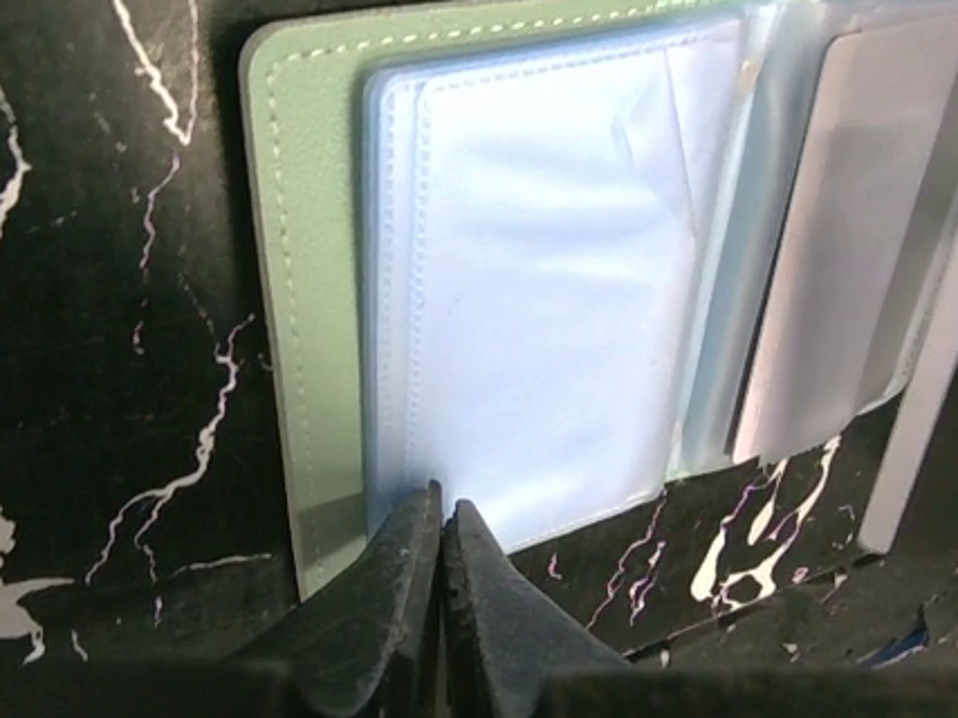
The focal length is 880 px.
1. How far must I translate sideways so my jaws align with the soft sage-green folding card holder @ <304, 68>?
0.015 meters to the left.
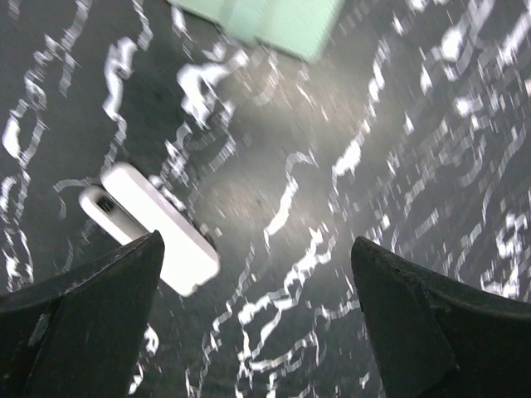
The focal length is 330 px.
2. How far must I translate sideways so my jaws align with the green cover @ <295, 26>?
0.024 meters to the right.
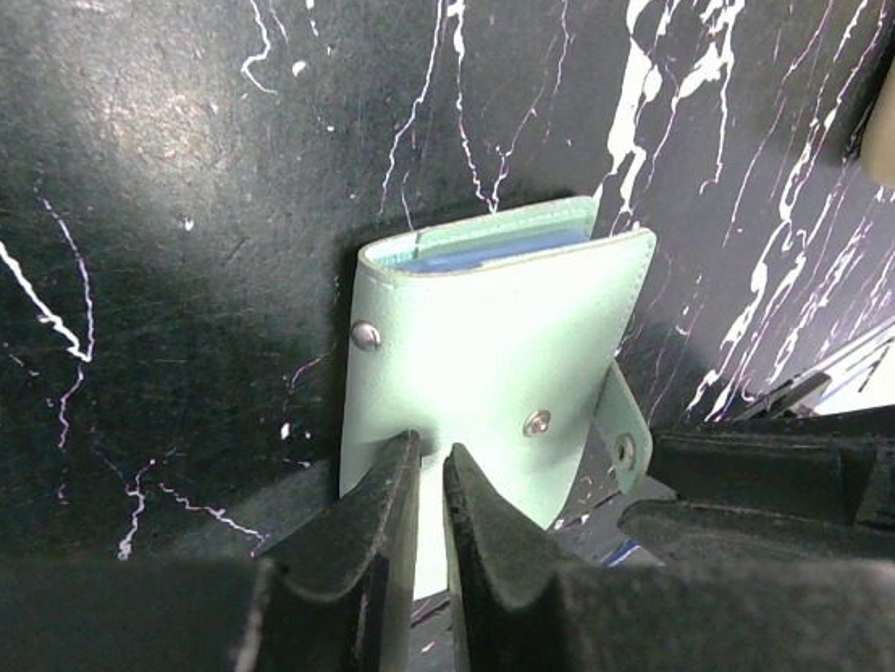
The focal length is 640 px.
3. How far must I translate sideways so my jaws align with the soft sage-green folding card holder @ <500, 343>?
0.016 meters to the right.
